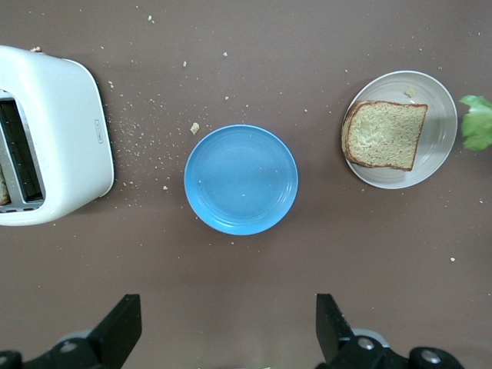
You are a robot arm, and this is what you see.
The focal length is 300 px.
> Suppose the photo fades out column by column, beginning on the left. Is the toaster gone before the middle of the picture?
Yes.
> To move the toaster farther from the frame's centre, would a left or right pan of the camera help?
Right.
